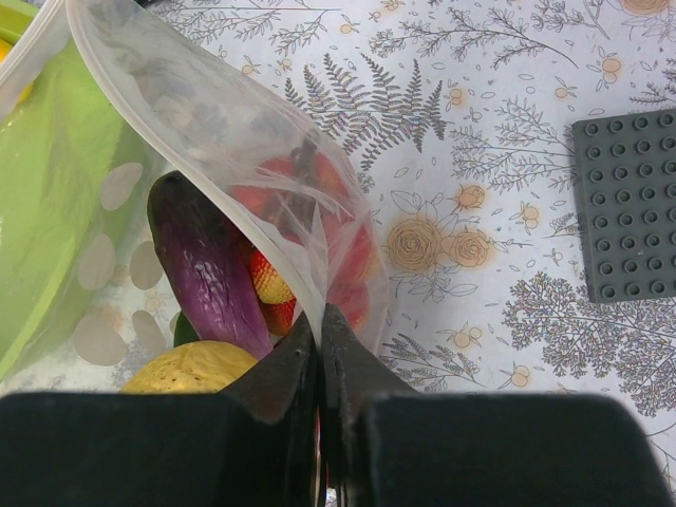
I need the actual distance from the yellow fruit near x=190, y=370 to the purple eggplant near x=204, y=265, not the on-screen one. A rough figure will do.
6 centimeters
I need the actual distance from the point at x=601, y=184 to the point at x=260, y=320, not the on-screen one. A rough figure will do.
25 centimeters
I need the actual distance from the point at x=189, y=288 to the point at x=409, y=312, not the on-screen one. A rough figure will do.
17 centimeters
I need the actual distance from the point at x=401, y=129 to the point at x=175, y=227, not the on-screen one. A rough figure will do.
20 centimeters
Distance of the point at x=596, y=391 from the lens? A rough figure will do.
32 centimeters
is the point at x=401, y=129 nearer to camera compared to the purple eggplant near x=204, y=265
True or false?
false
